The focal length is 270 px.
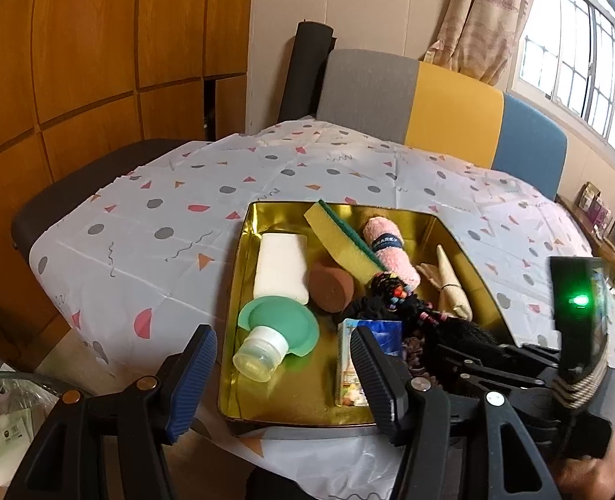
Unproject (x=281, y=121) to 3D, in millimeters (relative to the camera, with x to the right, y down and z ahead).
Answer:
(-112, -608, 1184)

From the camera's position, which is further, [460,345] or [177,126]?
[177,126]

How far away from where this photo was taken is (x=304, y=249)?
0.33 metres

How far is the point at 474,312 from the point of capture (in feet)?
0.92

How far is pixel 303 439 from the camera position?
0.586 ft

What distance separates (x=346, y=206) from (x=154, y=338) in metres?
0.29

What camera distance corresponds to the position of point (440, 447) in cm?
5.1

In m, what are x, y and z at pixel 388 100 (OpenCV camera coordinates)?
(0.331, -0.588, 0.930)

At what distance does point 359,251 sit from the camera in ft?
0.83

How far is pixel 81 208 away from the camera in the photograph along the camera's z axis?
39.1 centimetres

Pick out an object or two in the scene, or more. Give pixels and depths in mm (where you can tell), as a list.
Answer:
- white tablecloth (182, 230): 368 mm
- blue band (386, 241)
- pale cap (261, 354): 199 mm

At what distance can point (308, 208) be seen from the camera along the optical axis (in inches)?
14.49

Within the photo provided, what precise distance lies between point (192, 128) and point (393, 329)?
46.35 inches

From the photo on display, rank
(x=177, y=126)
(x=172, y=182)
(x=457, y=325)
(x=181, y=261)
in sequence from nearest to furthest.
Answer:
1. (x=457, y=325)
2. (x=181, y=261)
3. (x=172, y=182)
4. (x=177, y=126)

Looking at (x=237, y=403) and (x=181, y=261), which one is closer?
(x=237, y=403)

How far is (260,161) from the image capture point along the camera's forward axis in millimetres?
587

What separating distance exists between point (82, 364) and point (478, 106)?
1.71m

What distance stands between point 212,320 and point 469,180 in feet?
2.72
